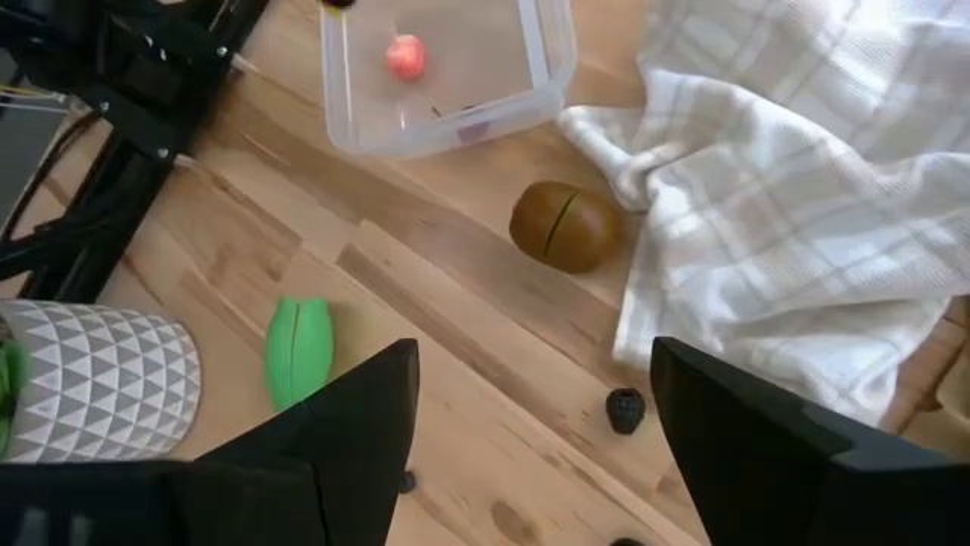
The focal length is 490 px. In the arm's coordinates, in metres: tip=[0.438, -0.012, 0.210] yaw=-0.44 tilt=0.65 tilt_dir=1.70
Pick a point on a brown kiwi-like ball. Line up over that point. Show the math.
Brown kiwi-like ball: pixel (564, 225)
Spot straight below the gripper: (643, 360)
Gap right in the picture ≈ -0.037 m
Gap up in the picture ≈ 0.078 m
Picture right, in the arm's axes = (cos(yaw), sin(yaw)) = (cos(-0.44), sin(-0.44)) = (0.905, -0.426)
Picture up, in the arm's axes = (-sin(yaw), cos(yaw)) = (0.426, 0.905)
Move = gap right × picture right + gap up × picture up = -0.037 × (0.905, -0.426) + 0.078 × (0.426, 0.905) = (0.000, 0.086) m
Goal = tip + move = (0.438, -0.012) + (0.000, 0.086) = (0.438, 0.074) m
Length of the move = √(0.000² + 0.086²) = 0.086 m
Lined up to begin with (within 0.02 m)? 0.086 ≥ 0.02, so no
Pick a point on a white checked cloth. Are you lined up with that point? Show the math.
White checked cloth: pixel (788, 182)
Spot straight below the gripper: (643, 360)
Gap right in the picture ≈ 0.083 m
Gap up in the picture ≈ 0.094 m
Picture right, in the arm's axes = (cos(yaw), sin(yaw)) = (cos(-0.44), sin(-0.44)) = (0.905, -0.426)
Picture up, in the arm's axes = (-sin(yaw), cos(yaw)) = (0.426, 0.905)
Move = gap right × picture right + gap up × picture up = 0.083 × (0.905, -0.426) + 0.094 × (0.426, 0.905) = (0.115, 0.050) m
Goal = tip + move = (0.438, -0.012) + (0.115, 0.050) = (0.553, 0.038) m
Length of the move = √(0.115² + 0.050²) = 0.125 m
Lined up (within 0.02 m)? 0.125 ≥ 0.02, so no
